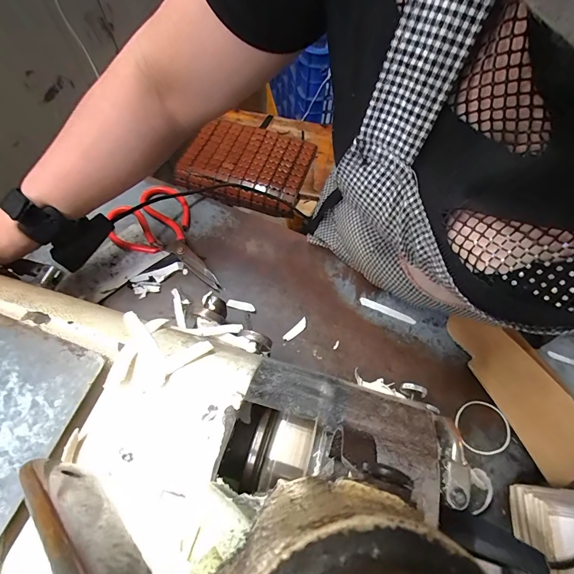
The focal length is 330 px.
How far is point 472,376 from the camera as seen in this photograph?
362 millimetres

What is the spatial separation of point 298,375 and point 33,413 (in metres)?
0.17

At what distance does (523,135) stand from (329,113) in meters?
0.77

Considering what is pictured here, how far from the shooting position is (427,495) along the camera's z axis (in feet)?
0.63

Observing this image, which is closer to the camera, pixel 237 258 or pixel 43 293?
pixel 43 293

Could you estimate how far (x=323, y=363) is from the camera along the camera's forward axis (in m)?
0.37

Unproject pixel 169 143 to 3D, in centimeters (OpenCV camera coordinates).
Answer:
(-11.4, -13.9, 31.9)

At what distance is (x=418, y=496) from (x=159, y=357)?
0.601 ft

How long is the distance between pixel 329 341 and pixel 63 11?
2.043ft

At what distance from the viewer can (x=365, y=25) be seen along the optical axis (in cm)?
18.8

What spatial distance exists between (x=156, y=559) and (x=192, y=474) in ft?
0.14

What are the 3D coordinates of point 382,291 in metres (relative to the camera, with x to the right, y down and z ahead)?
(0.120, 0.006, 0.412)

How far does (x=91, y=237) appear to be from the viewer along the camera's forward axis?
0.36 metres

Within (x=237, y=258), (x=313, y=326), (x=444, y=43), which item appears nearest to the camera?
(x=444, y=43)

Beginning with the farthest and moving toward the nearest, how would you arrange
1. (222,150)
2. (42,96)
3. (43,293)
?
(222,150)
(42,96)
(43,293)

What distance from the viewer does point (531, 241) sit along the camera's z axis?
0.18m

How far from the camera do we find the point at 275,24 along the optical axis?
0.22m

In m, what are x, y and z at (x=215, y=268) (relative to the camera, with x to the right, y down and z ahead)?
(-0.091, -0.023, 0.420)

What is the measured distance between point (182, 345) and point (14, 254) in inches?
8.10

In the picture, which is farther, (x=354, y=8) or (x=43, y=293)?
(x=43, y=293)

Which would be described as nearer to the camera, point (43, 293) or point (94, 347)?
point (94, 347)

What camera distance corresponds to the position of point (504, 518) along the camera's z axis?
30.2 cm

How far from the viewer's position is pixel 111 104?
27.5 centimetres
